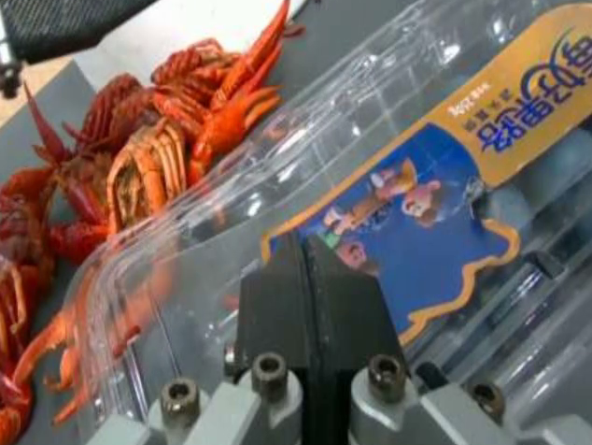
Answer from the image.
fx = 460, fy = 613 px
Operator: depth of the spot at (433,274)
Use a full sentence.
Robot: Looking through the camera, the spot at (433,274) is about 14.6 centimeters away.
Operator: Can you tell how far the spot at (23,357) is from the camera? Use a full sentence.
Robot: In this image, the depth of the spot at (23,357) is roughly 14.7 centimeters.
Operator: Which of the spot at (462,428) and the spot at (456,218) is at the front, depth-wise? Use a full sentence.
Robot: Weighing the spot at (462,428) against the spot at (456,218) for camera distance, the nearer is the spot at (462,428).
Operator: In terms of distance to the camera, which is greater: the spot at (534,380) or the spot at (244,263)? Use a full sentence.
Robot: Measured from the camera, the farther of the spot at (534,380) and the spot at (244,263) is the spot at (244,263).
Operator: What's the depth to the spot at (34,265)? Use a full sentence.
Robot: The spot at (34,265) is at a depth of 20.3 centimeters.
